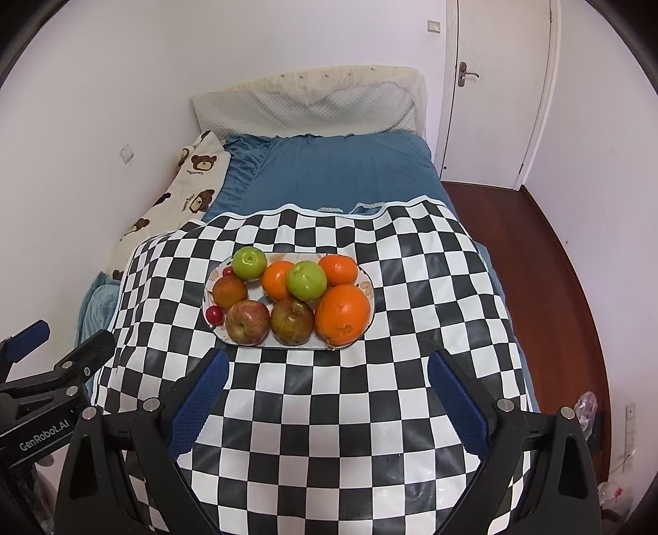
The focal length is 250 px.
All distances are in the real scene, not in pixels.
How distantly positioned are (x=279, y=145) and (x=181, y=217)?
71.6 cm

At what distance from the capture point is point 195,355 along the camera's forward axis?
328 millimetres

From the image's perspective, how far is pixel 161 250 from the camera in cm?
41.2

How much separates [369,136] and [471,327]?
1.368 meters

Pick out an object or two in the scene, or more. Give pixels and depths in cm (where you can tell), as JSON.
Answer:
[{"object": "black-and-white checkered cloth", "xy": [329, 411], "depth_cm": 29.2}, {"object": "door", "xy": [497, 82]}, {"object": "flowered white plate", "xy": [213, 277], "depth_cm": 38.4}, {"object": "red apple", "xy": [247, 322], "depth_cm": 31.8}, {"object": "brownish apple", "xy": [291, 322], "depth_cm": 32.7}]

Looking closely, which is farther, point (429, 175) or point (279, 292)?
point (429, 175)

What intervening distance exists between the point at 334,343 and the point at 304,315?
5.6cm

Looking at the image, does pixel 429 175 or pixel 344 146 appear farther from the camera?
pixel 344 146

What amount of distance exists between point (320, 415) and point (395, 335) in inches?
6.07

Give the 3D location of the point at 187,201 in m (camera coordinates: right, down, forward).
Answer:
(-0.687, -0.380, 1.087)

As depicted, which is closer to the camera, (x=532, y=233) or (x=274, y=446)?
(x=274, y=446)

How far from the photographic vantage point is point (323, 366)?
341 millimetres

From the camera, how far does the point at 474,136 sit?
1.386m

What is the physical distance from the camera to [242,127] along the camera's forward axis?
1386mm

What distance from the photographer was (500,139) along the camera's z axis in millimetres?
1347

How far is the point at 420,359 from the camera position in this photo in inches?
12.57

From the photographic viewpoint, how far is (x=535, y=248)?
1.298 m

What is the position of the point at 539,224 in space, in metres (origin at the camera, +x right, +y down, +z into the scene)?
(1.628, -0.409, 1.422)
